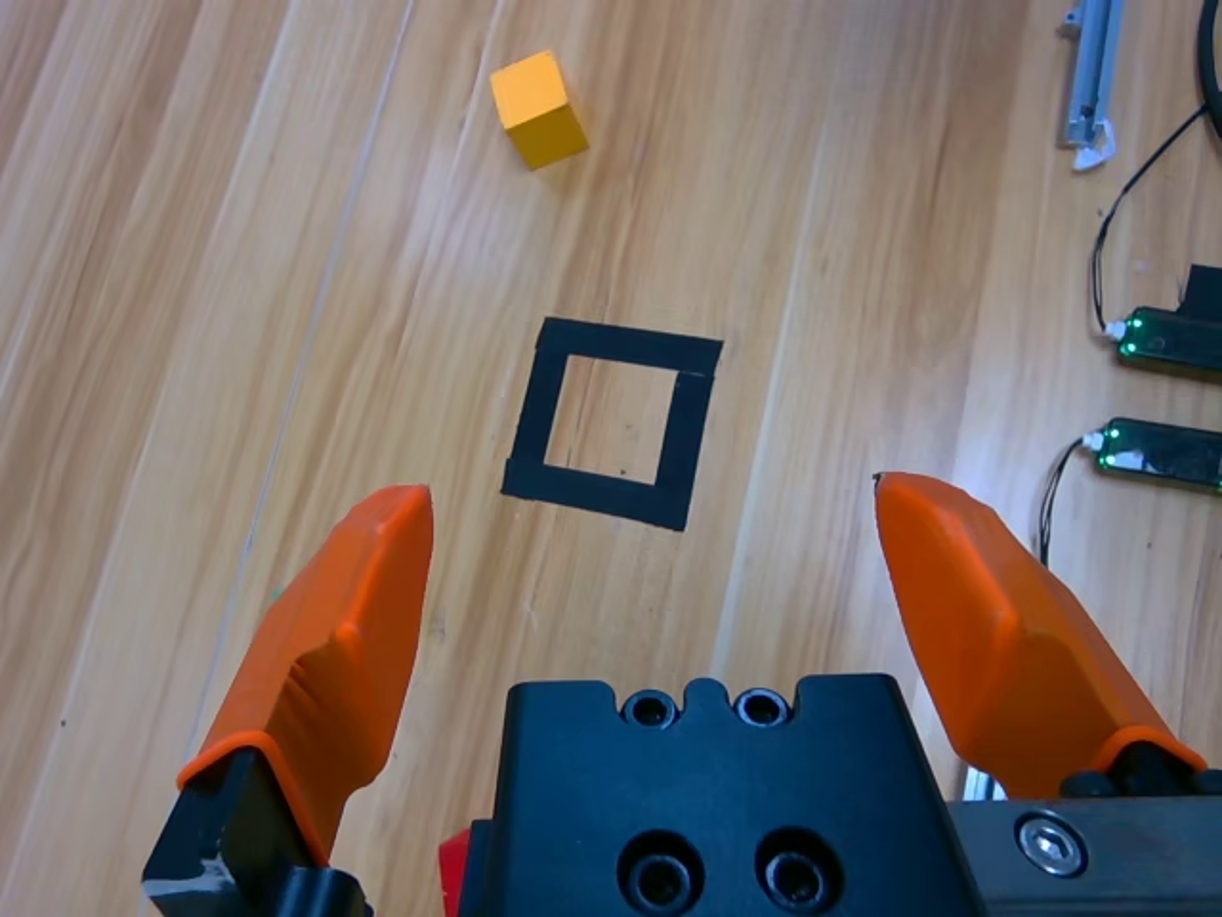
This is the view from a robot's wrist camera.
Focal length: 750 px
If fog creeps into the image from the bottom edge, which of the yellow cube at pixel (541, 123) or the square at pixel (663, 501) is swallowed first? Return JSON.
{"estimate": "the square"}

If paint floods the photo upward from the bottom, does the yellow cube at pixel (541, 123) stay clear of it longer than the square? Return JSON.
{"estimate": "yes"}

